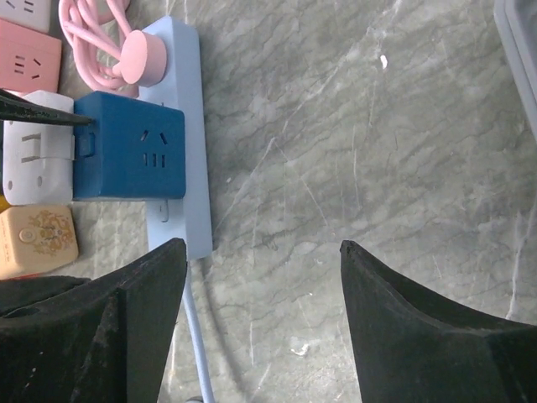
Is the breadth of the blue cube socket @ (129, 147) smaller than 90 mm? Yes
Depth estimate for the pale blue power strip @ (176, 217), please. 250 mm
Let me know the depth of the blue cube socket @ (129, 147). 210 mm
